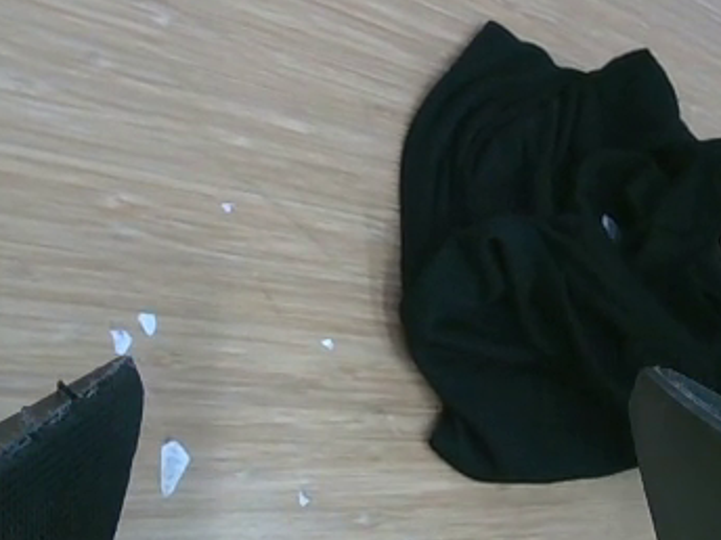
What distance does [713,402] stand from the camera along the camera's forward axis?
0.117 metres

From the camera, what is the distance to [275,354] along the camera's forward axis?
28.3cm

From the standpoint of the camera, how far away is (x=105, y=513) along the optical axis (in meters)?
0.132

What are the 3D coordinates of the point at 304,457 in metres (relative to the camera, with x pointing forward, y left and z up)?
(0.278, 0.018, -0.063)

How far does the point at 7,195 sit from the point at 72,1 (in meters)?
0.074

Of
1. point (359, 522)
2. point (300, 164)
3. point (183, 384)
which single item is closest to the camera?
point (183, 384)

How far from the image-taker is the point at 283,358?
0.285 metres

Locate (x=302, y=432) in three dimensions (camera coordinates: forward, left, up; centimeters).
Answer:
(28.0, 1.9, -5.5)

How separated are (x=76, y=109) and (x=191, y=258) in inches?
2.34

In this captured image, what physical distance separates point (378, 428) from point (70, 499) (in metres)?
0.187

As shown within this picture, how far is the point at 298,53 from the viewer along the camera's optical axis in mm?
327

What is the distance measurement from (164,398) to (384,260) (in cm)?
10.4

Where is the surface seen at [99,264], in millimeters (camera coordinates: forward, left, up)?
(258, 80, 2)

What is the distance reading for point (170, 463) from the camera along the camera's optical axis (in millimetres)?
253

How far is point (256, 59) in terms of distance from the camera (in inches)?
12.38

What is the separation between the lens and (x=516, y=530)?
1.050 feet

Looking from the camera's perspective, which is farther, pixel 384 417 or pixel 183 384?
pixel 384 417

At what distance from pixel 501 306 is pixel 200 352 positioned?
117 mm

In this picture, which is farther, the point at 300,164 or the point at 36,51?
the point at 300,164

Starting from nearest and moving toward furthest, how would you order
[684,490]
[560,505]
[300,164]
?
[684,490] < [300,164] < [560,505]

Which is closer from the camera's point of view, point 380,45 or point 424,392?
point 424,392

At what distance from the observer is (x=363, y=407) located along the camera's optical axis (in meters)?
0.297

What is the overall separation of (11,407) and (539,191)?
230mm
